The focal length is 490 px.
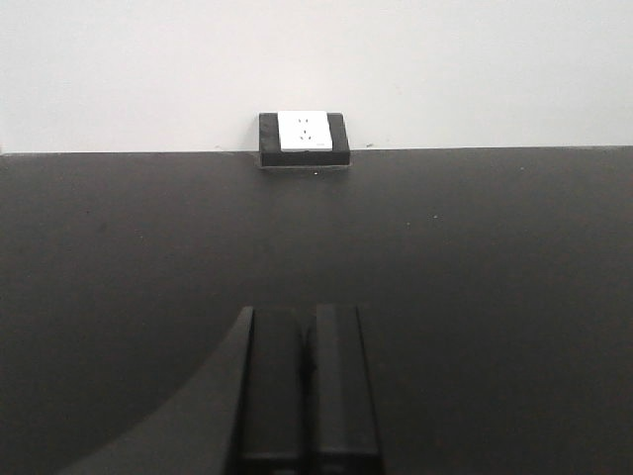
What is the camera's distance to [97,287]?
45.2 cm

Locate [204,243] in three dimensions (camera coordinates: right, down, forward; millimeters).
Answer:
(-110, 32, 537)

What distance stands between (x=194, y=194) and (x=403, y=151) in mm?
404

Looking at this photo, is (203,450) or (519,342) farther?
(519,342)

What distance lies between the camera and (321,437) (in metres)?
0.080

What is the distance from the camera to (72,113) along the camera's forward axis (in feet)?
2.631

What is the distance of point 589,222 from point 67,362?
60.6cm

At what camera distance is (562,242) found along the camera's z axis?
56.9cm

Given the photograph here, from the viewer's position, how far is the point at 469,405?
13.22 inches

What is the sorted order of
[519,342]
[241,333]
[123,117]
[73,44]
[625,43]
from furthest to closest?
[625,43] > [123,117] > [73,44] > [519,342] > [241,333]

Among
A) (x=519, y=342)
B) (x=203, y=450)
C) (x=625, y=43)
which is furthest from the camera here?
(x=625, y=43)

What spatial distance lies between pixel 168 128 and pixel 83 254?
37.6 cm

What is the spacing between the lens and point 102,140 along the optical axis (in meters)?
0.828

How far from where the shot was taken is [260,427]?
83 mm

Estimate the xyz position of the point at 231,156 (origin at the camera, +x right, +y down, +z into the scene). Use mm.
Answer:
(-122, -98, 823)

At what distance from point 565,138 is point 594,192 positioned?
259mm

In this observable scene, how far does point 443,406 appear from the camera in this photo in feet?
1.097

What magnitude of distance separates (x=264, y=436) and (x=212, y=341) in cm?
32.1

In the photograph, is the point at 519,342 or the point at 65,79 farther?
the point at 65,79

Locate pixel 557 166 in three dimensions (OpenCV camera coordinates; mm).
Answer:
(425, -81, 828)

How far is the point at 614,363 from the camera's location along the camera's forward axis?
380 mm

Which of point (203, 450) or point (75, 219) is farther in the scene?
point (75, 219)

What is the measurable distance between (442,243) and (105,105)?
58.1cm
